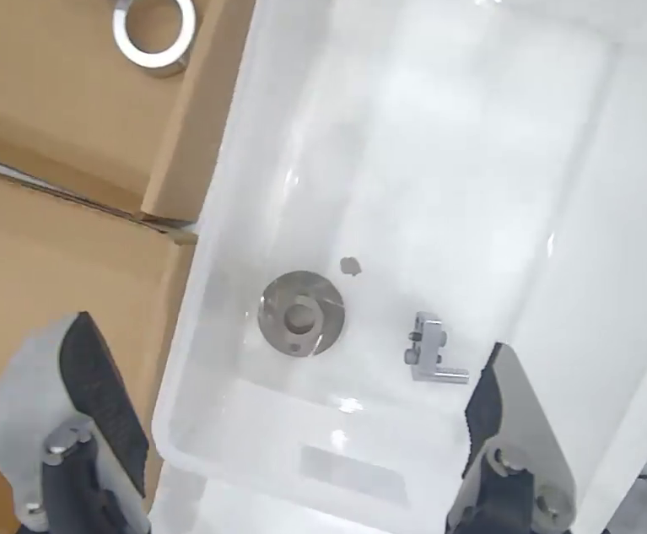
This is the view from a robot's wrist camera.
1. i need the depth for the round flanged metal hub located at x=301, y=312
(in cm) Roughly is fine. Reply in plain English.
Around 25 centimetres.
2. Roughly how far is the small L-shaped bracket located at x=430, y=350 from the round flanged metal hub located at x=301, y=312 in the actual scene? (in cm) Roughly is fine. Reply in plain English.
About 8 centimetres apart.
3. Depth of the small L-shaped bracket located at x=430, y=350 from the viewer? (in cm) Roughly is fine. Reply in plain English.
Maybe 25 centimetres.
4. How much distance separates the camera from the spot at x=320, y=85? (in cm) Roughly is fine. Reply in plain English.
Depth: 26 centimetres.
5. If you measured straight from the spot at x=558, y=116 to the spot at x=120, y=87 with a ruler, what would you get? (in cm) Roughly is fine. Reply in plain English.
About 26 centimetres apart.
